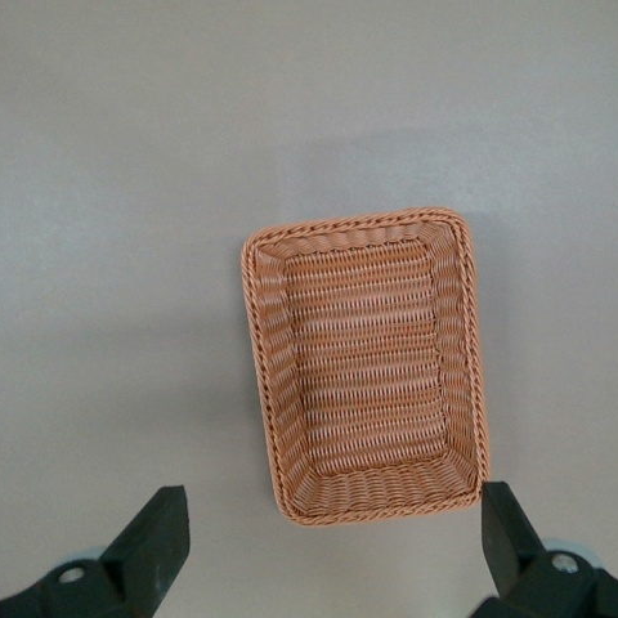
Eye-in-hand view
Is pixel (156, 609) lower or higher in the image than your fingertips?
lower
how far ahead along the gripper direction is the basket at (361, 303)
42.5 cm
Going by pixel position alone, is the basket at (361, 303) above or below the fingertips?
above
